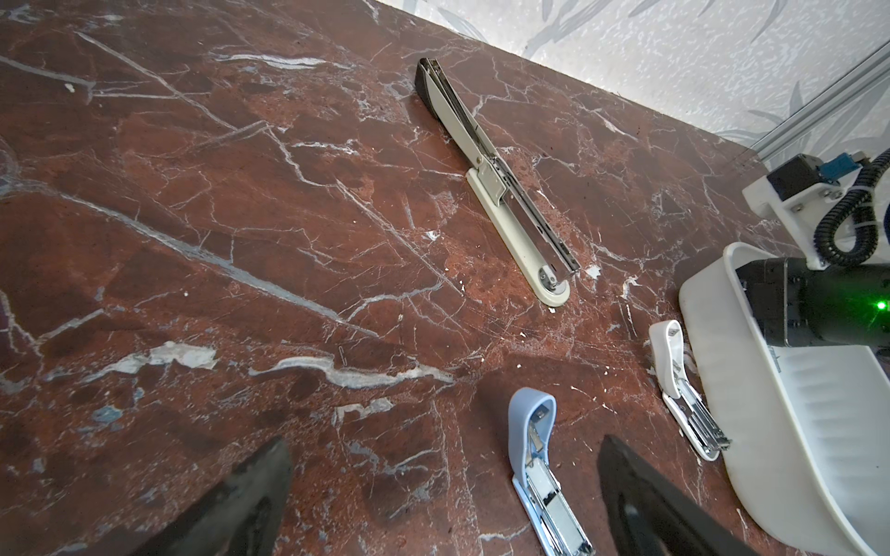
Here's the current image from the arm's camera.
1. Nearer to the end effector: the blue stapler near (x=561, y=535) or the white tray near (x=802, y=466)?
The blue stapler.
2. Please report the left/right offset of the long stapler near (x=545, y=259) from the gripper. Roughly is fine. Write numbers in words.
Right by nine centimetres.
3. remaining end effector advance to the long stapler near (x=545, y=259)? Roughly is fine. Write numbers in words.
Nineteen centimetres.
